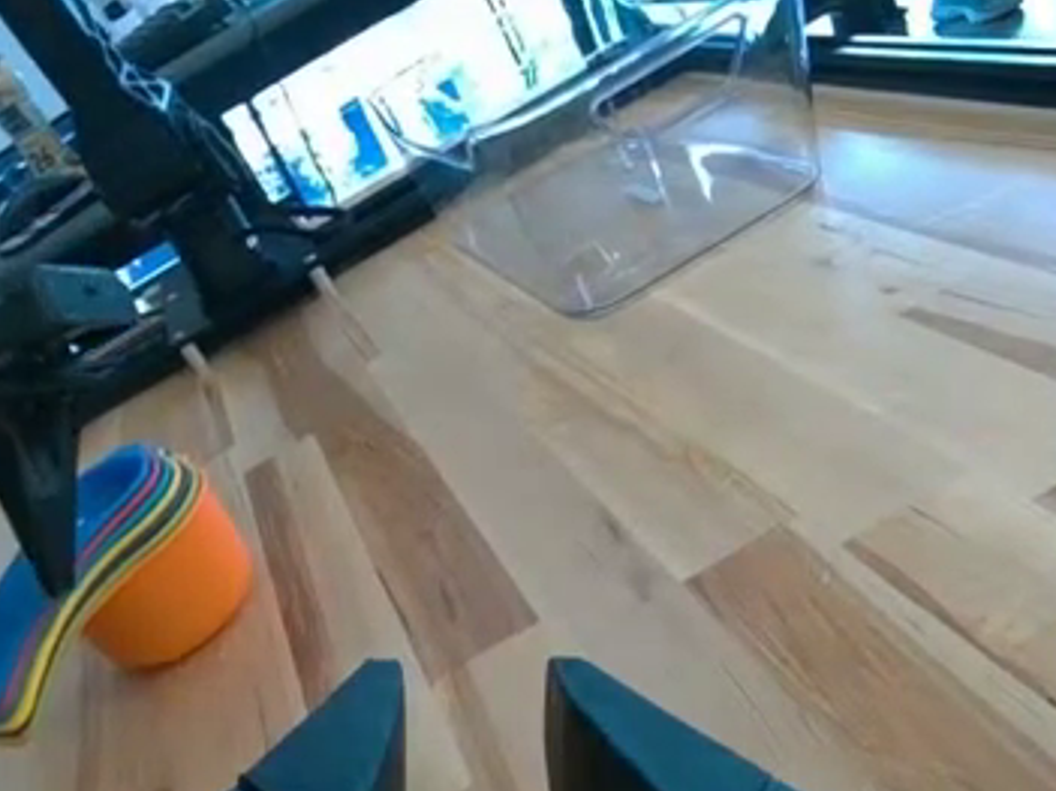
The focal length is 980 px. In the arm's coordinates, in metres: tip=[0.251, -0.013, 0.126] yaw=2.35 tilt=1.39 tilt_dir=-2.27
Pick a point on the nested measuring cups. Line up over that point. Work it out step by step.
Nested measuring cups: at (109, 569)
Spot straight below the gripper: below the image
Gap right in the image ≈ -0.169 m
Gap up in the image ≈ 0.227 m
Image right, in the arm's axes = (cos(yaw), sin(yaw)) = (cos(2.35), sin(2.35)) = (-0.703, 0.711)
Image up, in the arm's axes = (-sin(yaw), cos(yaw)) = (-0.711, -0.703)
Move = gap right · image right + gap up · image up = -0.169 · (-0.703, 0.711) + 0.227 · (-0.711, -0.703) = (-0.043, -0.280) m
Goal = tip + move = (0.251, -0.013) + (-0.043, -0.280) = (0.208, -0.293) m
Distance to move = √((-0.043)² + (-0.280)²) = 0.283 m
Already lined up (within 0.02 m)? 0.283 ≥ 0.02, so no
